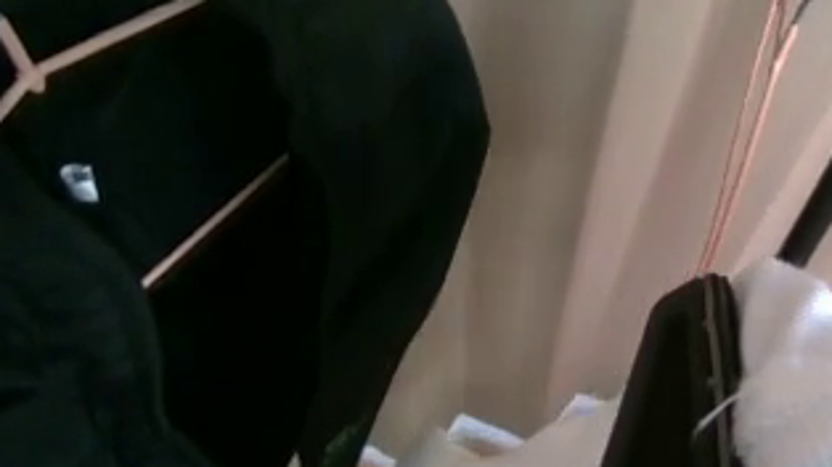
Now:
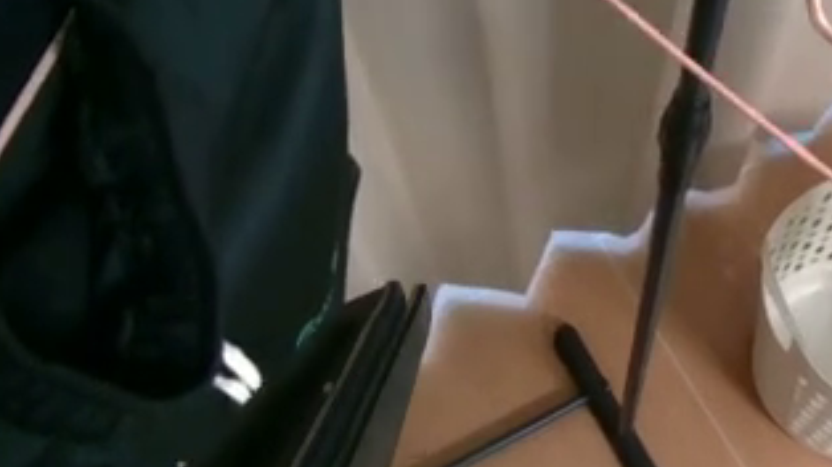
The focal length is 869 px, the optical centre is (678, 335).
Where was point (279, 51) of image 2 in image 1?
[419, 207]
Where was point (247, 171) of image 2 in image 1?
[358, 293]
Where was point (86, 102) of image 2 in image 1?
[270, 220]
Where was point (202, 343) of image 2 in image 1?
[282, 433]
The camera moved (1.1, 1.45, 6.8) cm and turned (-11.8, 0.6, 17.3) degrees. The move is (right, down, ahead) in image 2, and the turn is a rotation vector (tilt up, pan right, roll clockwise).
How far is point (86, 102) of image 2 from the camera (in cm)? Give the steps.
Match in image 1: (270, 220)
Lens distortion: too large to triangulate
Estimated depth ≈ 34.9 cm
